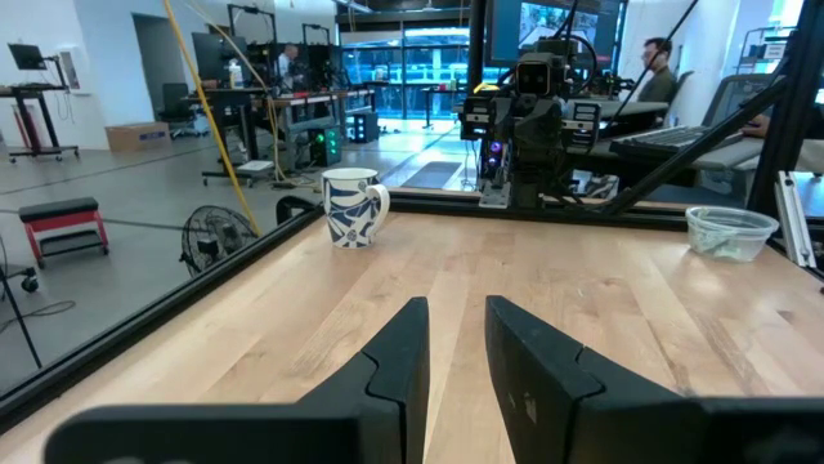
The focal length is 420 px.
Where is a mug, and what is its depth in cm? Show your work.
Location: (355, 197)
Edge pixels: (353, 167), (360, 247)
Size in pixels = sqrt((360 - 353)^2 + (247 - 167)^2) = 80 px
True size: about 11.8 cm
Depth = focal length * true size / size in pixels = 420 * 11.8 / 80 = 62.0 cm
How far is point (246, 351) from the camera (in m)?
0.389
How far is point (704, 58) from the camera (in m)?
3.735
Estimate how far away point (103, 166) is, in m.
4.862
